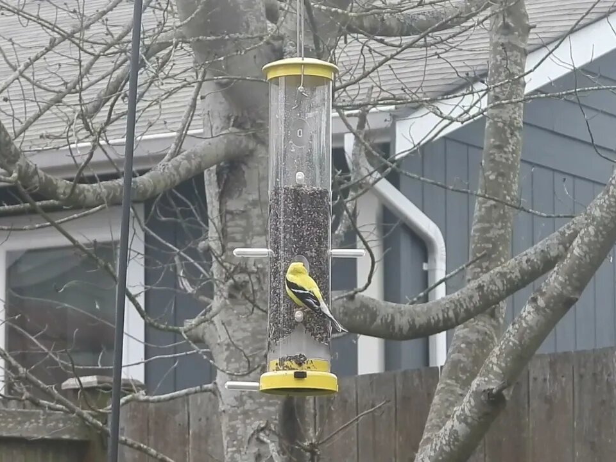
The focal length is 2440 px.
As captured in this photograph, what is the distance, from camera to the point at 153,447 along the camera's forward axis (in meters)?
10.9

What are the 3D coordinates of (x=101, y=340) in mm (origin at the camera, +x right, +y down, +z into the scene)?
(-1190, 631, 14061)

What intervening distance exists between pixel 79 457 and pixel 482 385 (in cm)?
450

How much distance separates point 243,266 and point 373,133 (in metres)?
3.82

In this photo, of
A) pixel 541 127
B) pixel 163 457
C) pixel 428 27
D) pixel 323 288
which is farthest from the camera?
pixel 541 127

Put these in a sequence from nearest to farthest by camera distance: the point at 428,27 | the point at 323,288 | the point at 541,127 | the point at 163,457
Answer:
1. the point at 323,288
2. the point at 163,457
3. the point at 428,27
4. the point at 541,127

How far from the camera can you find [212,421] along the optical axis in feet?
34.4

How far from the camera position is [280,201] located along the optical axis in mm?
6566

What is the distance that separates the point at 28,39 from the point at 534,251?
919cm

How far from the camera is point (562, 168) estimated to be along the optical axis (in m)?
14.2

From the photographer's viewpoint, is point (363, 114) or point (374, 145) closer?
point (363, 114)

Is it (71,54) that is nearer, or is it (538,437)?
(538,437)

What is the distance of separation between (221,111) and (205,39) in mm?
670

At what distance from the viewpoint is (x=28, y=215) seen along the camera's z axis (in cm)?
1339

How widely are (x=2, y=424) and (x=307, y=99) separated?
4.33 metres

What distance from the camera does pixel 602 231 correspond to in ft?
21.8

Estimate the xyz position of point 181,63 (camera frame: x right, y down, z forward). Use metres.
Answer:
(-0.76, -1.00, 14.62)

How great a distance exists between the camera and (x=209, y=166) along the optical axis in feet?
25.7

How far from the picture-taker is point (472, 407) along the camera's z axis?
6891mm

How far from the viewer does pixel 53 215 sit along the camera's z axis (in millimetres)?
14160

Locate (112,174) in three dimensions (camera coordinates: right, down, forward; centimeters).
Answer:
(-106, -31, 1320)

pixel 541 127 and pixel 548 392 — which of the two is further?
pixel 541 127

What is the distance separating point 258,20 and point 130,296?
1.24 meters
